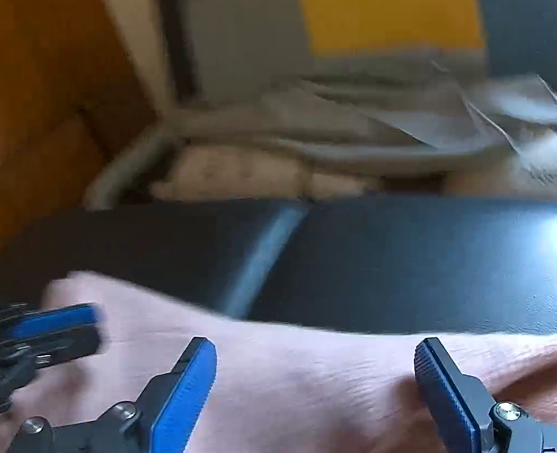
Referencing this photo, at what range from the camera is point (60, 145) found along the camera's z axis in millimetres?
1076

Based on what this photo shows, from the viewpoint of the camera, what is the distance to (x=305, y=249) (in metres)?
0.28

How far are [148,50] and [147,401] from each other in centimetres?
147.5

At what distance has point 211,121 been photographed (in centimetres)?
77.7

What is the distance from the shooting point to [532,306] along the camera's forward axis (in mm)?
166

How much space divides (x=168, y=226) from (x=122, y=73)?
1.22 m

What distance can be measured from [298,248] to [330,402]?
0.16 meters

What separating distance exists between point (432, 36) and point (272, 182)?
462 mm

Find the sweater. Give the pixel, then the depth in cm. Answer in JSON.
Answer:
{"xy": [314, 443], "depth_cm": 12.8}

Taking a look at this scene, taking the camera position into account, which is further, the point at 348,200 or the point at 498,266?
the point at 348,200

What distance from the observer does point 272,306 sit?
0.25 m

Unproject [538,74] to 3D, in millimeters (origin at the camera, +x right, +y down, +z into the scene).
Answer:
(516, -328, 499)

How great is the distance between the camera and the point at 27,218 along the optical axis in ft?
3.24

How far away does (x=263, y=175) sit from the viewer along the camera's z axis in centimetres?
60.3

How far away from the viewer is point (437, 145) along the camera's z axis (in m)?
0.45

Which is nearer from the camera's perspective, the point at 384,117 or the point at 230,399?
the point at 230,399

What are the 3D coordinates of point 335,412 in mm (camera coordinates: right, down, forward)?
(23, 81, 133)

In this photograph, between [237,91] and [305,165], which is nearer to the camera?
[305,165]
